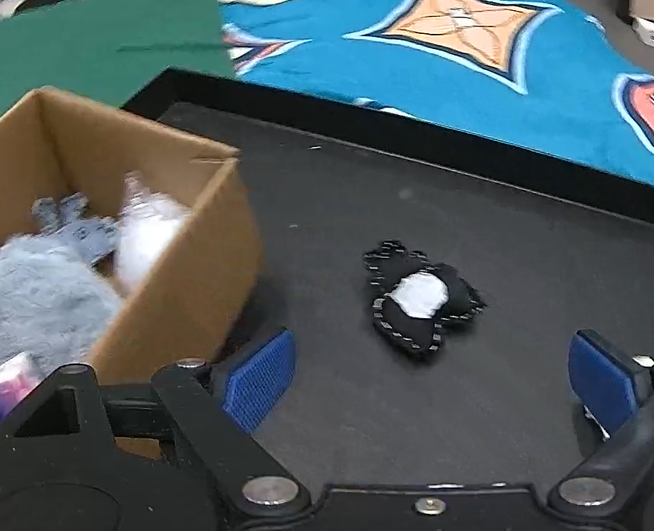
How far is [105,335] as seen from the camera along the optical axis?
7.08 inches

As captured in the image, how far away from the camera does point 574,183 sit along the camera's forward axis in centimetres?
31.9

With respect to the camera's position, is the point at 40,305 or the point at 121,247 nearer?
the point at 40,305

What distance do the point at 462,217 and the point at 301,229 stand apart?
0.101 meters

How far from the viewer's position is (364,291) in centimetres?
30.4

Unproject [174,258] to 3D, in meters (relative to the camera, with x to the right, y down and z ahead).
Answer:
(-0.060, -0.002, 0.206)

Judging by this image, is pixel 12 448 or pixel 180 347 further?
pixel 180 347

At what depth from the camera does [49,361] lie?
0.207 metres

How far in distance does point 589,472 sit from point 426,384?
212 mm

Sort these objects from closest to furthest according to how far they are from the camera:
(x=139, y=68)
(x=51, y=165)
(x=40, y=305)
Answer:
(x=40, y=305), (x=51, y=165), (x=139, y=68)

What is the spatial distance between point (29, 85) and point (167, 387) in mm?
507

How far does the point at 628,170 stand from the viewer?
356 mm

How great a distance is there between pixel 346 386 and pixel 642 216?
0.222m

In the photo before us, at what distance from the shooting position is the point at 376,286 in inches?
11.40

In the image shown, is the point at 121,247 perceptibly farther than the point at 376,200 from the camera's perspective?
No

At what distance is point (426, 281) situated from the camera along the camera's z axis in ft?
0.920

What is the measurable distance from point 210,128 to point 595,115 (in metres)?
0.314

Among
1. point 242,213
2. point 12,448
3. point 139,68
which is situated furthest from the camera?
point 139,68

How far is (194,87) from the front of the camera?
39.9 centimetres

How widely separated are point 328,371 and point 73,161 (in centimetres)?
19.3

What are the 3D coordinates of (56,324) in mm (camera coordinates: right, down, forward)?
(-117, 27, 211)

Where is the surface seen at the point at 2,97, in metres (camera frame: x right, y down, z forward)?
(-0.337, -0.153, 0.456)

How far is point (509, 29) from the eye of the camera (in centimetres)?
48.8
